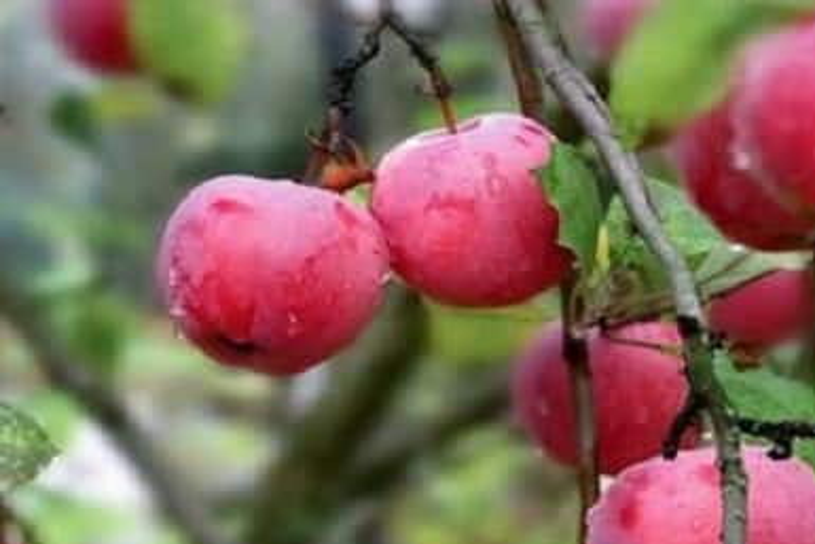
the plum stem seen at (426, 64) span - 3 centimeters
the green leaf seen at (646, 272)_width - 3 centimeters
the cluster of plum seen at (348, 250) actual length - 8 centimeters
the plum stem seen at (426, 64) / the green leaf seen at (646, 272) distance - 6 centimeters
